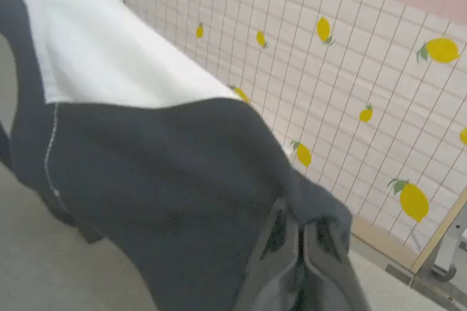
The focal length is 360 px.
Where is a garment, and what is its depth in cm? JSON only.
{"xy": [143, 146], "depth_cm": 13.8}
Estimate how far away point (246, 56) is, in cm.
105.8
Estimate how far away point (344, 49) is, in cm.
87.8
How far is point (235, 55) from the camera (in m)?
1.08
